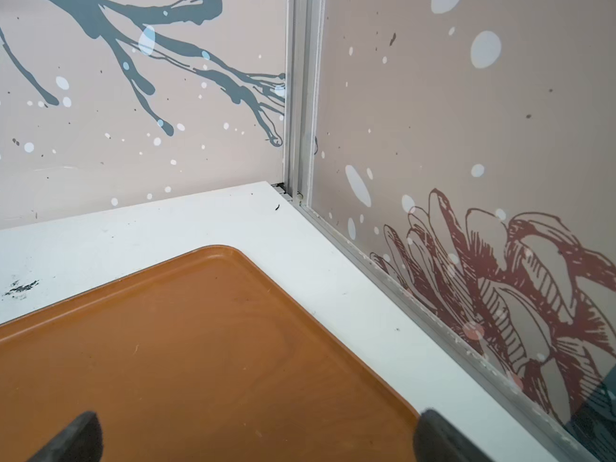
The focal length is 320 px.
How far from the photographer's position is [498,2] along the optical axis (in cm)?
25.1

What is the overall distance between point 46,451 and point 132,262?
0.297m

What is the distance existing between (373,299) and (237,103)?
1.096 feet

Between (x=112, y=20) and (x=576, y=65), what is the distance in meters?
0.440

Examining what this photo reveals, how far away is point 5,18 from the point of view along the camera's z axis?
309 mm

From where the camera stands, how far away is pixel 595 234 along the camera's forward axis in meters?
0.233

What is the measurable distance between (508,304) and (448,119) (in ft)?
0.513

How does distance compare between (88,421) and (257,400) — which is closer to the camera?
(88,421)

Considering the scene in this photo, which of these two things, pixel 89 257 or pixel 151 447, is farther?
pixel 89 257

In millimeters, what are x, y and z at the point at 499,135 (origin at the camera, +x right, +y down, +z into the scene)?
(141, -67, 269)

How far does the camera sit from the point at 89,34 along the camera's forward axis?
35.2 centimetres

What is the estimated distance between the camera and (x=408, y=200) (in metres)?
0.363

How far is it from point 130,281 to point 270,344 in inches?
6.09

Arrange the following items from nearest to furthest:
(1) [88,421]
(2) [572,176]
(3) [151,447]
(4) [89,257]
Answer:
(1) [88,421]
(3) [151,447]
(2) [572,176]
(4) [89,257]

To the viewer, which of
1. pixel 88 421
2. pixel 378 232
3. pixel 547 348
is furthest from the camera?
pixel 378 232

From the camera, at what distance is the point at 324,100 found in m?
0.467

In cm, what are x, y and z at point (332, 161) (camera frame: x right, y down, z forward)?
(3.2, -9.4, 48.2)

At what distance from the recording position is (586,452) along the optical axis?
0.267m

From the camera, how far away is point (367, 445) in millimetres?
199

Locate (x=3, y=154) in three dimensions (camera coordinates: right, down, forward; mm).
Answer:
(-384, -91, 350)

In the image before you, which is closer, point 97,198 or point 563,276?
point 563,276

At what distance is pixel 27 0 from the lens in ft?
1.027

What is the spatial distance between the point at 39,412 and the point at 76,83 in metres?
0.356
